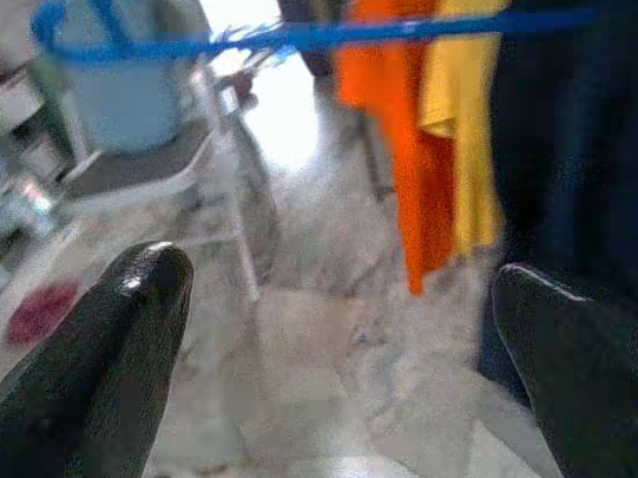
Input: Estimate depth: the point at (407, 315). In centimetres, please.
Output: 110.2 cm, roughly.
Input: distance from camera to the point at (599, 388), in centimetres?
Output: About 7.0 cm.
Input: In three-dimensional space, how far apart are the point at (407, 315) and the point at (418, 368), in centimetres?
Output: I'd say 14.6 cm.
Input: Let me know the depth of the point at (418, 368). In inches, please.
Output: 38.9 in.
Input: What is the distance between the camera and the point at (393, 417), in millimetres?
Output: Roughly 925 mm.
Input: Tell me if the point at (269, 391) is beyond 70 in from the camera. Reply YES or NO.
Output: NO
